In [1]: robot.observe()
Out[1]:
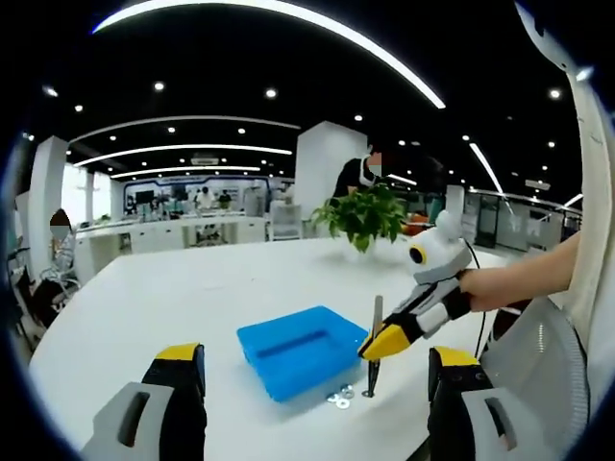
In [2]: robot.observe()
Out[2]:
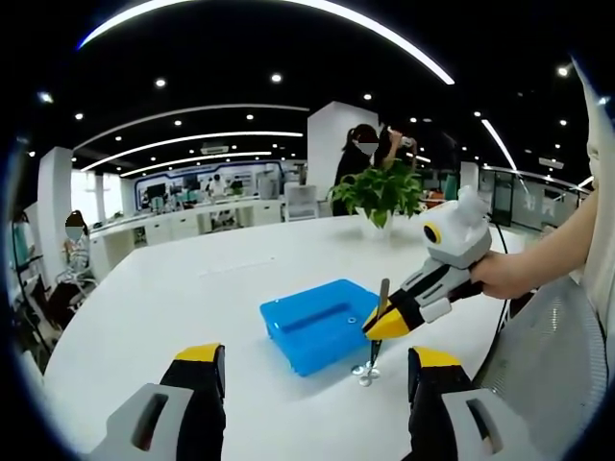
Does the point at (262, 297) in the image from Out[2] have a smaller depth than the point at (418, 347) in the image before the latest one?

no

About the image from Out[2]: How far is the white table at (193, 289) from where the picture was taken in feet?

1.4 feet

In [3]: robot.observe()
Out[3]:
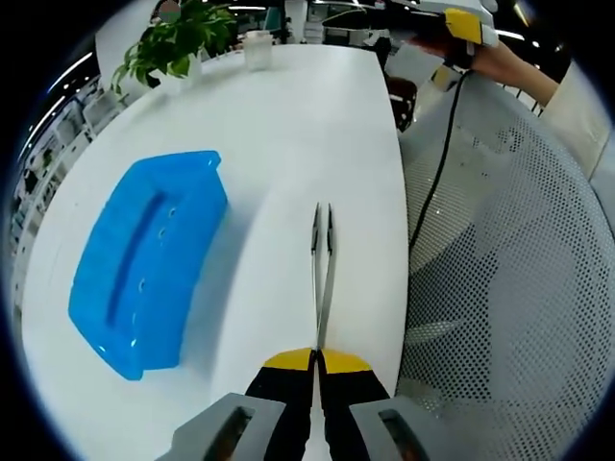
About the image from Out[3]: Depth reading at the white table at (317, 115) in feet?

0.8 feet

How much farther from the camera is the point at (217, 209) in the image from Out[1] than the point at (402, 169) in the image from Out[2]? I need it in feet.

12.7 feet

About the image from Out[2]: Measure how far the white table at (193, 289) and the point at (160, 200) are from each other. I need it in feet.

17.3 feet

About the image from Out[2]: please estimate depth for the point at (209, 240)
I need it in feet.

2.9 feet

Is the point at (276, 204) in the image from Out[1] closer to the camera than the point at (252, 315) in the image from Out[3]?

no

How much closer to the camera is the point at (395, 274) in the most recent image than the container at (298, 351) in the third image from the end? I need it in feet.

0.5 feet

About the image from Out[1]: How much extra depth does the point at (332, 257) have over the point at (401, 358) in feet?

2.1 feet

